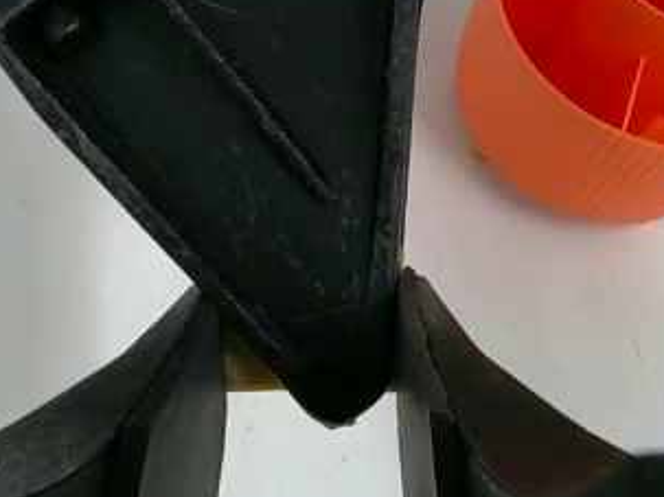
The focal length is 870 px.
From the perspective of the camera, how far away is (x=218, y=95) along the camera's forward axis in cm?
12.6

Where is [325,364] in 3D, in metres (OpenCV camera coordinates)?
(-0.001, 0.018, 0.136)

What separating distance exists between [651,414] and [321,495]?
0.15 meters

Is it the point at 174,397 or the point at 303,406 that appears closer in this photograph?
the point at 174,397

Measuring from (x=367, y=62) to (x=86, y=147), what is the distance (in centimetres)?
4.2

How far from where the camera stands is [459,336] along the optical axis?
114mm

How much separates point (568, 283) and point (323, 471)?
0.15 meters

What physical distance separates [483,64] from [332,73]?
0.26 metres

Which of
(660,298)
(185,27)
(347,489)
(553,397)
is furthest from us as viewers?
(660,298)

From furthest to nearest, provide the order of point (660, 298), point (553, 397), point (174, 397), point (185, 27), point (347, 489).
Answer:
1. point (660, 298)
2. point (553, 397)
3. point (347, 489)
4. point (185, 27)
5. point (174, 397)

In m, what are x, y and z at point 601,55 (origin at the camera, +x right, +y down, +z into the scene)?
(0.115, -0.082, 0.363)

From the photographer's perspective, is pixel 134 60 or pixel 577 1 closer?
pixel 134 60

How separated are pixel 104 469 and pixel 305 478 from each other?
0.971 feet

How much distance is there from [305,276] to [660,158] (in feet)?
0.82

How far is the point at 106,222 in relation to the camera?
0.39 m

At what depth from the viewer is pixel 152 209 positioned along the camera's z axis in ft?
0.42

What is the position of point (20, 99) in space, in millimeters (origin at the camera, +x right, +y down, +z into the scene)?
(-149, -71, 411)

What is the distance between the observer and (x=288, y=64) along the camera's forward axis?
0.13 m

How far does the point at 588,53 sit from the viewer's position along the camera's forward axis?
368mm

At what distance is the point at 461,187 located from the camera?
425 mm

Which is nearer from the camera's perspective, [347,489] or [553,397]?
[347,489]

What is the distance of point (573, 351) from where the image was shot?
398 mm

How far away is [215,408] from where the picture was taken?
11.9 centimetres
